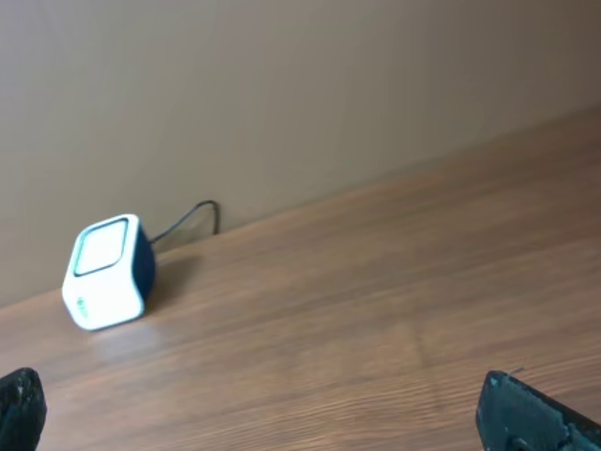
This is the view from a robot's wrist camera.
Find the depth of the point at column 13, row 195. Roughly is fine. Its depth is about 601 millimeters.
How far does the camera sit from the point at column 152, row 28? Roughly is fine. 525 millimeters from the camera.
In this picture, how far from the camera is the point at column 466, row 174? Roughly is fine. The depth is 557 millimeters.
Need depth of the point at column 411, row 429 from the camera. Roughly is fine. It's about 288 millimeters away.
